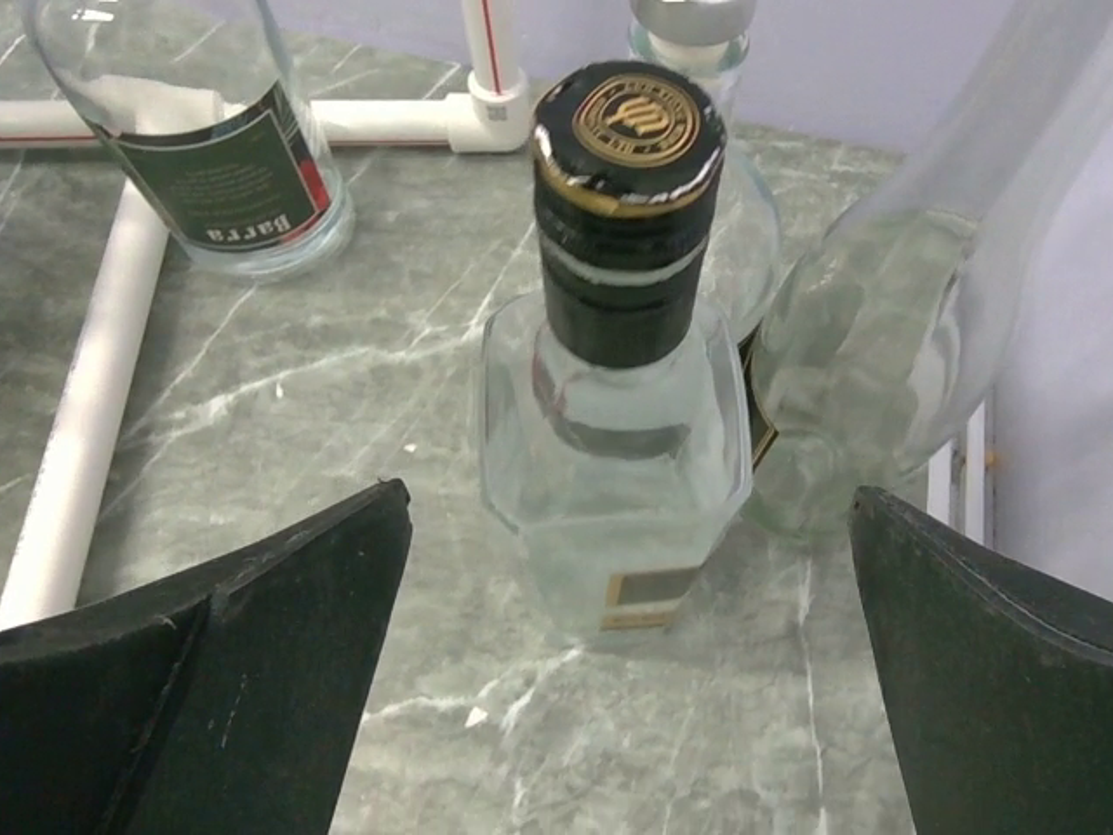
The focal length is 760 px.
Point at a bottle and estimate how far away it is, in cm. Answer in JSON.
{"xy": [188, 100], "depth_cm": 30.7}
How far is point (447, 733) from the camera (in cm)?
32.5
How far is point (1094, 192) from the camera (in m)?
0.404
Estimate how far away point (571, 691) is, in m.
0.337
